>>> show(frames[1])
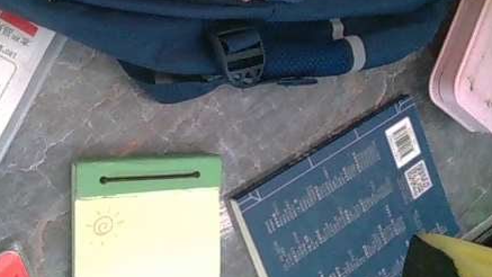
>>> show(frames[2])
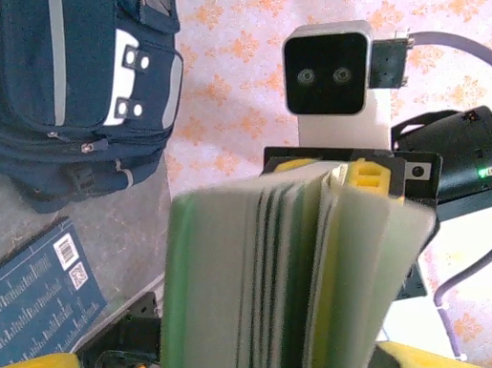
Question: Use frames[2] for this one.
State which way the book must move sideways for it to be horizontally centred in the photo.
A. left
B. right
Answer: B. right

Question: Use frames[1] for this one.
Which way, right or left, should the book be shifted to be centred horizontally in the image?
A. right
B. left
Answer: B. left

